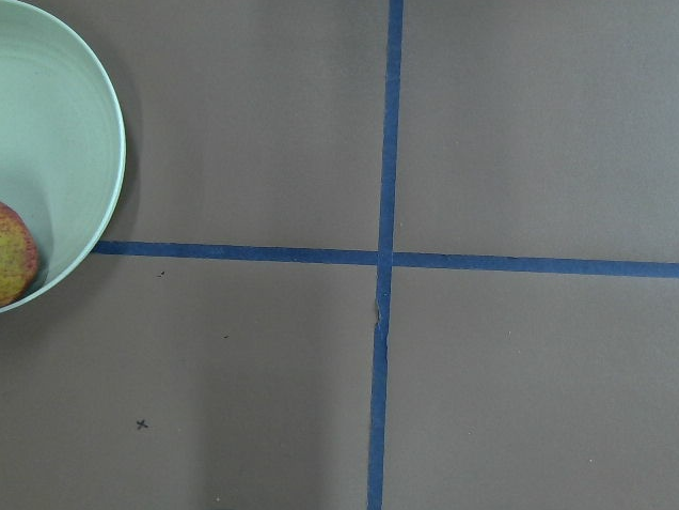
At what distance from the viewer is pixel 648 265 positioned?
13.48 inches

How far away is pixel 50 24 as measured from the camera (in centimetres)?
34.4

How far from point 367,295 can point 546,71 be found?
206mm

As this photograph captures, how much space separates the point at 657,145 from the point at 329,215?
23.7 cm

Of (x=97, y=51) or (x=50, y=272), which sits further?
(x=97, y=51)

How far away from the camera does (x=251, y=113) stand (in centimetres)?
36.2

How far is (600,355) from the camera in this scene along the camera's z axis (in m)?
0.34

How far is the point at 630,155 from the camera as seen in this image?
34.8 centimetres

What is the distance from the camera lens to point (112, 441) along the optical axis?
35.2 cm

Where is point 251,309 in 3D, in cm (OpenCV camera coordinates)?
(-6.3, 3.9, 35.3)

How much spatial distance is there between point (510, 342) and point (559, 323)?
1.44 inches

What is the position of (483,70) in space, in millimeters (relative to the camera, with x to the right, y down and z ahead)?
(104, -134, 356)

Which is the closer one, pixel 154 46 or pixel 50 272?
pixel 50 272

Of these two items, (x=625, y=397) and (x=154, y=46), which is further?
(x=154, y=46)

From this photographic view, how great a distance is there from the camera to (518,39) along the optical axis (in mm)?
357

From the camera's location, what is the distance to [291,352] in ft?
1.15

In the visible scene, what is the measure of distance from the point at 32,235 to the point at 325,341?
0.743ft

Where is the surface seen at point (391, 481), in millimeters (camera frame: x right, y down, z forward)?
(36, 156, 341)

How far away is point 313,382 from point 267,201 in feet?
0.44

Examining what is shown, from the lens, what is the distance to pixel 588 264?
0.34 metres

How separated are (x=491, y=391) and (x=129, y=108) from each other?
332mm
